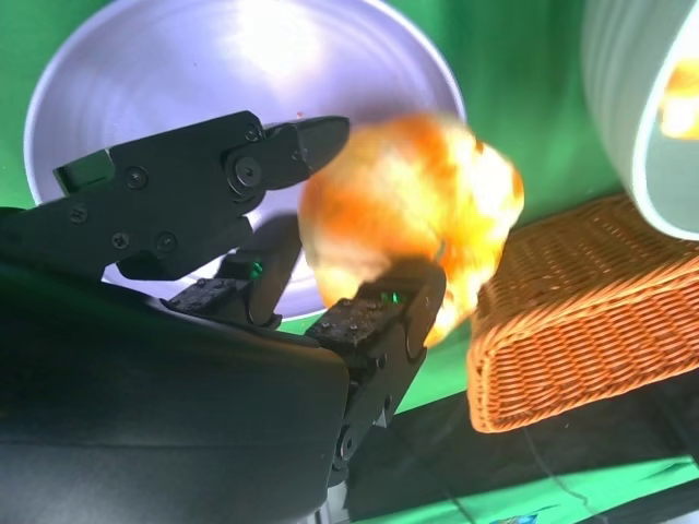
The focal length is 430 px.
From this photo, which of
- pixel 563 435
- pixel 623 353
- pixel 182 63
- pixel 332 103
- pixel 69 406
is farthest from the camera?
pixel 563 435

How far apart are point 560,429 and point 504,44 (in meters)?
0.760

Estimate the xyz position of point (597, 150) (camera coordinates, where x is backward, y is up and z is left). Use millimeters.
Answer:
(-259, 68, -151)

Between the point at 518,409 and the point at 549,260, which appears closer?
the point at 549,260

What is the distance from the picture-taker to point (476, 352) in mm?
252

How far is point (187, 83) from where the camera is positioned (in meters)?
0.172

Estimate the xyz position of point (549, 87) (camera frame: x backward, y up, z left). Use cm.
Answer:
(-21.8, 9.0, -10.2)

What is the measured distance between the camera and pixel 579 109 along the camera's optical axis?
23.3 centimetres

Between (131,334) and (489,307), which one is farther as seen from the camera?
(489,307)

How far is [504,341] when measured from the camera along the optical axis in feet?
0.798

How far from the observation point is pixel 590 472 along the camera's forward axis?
0.720 meters

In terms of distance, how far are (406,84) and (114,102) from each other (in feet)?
0.403

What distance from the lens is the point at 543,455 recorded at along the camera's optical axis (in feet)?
2.441

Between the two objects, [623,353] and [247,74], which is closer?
[247,74]

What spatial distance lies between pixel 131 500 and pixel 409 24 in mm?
175

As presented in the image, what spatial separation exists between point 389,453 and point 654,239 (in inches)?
26.38

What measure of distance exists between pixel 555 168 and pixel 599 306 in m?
0.088

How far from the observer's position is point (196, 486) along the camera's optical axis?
7.5 cm

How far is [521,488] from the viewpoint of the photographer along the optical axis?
72.6 cm

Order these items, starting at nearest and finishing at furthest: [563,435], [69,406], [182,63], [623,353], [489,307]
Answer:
[69,406]
[182,63]
[489,307]
[623,353]
[563,435]

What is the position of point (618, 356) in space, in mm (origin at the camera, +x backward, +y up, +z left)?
(-367, -84, -232)

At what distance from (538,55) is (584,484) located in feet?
2.554

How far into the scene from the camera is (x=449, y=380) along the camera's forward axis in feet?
1.514
